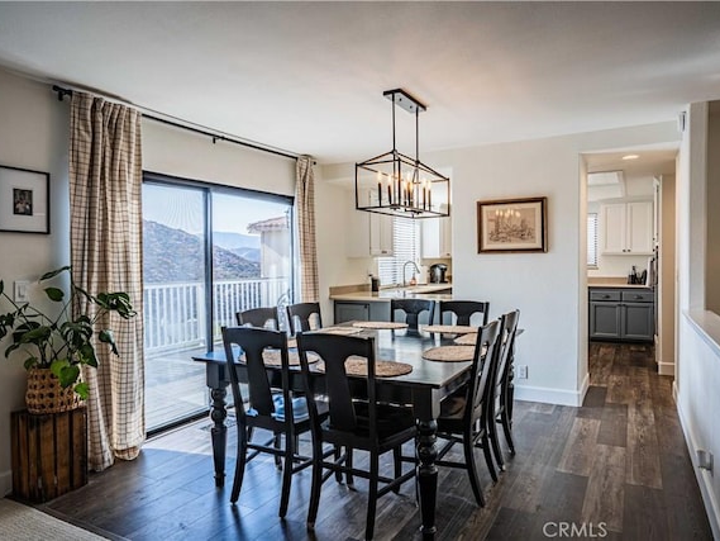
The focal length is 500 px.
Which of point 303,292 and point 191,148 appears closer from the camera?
point 191,148

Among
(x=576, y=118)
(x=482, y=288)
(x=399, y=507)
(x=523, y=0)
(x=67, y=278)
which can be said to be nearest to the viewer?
(x=523, y=0)

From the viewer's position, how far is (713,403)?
245 cm

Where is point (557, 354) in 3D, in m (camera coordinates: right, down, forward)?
(1.77, 0.75, 4.45)

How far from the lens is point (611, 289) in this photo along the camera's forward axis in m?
7.35

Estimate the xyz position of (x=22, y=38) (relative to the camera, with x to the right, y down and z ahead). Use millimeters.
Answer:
(-1625, -1115, 2438)

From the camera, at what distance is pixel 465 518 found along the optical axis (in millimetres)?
2508

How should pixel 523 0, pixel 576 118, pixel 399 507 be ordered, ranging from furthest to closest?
pixel 576 118
pixel 399 507
pixel 523 0

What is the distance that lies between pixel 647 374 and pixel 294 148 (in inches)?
179

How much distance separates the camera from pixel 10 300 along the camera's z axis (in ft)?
9.52

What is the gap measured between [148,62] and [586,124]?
3269 mm

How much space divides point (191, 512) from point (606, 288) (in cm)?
666

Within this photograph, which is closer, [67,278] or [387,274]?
[67,278]

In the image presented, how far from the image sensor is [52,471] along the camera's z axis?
2.83 meters

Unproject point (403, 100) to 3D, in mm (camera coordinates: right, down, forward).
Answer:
(286, -1122, 3302)

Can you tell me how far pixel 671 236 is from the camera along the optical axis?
5.40m

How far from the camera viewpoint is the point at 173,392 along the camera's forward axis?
412 centimetres

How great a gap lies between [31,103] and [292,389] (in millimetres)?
2305

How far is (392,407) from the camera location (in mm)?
2868

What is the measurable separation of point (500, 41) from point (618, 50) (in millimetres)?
649

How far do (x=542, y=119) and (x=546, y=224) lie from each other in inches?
38.7

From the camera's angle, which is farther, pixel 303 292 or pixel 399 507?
pixel 303 292

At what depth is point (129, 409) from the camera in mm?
3347
